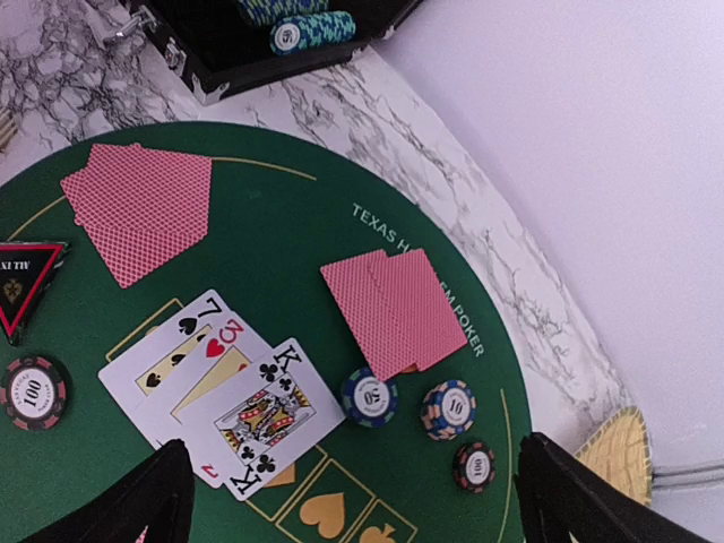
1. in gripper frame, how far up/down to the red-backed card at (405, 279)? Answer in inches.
2.0 in down
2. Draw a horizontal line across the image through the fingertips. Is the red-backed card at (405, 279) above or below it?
above
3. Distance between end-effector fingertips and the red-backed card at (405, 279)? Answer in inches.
about 8.5 in
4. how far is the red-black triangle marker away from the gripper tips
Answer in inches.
about 8.0 in
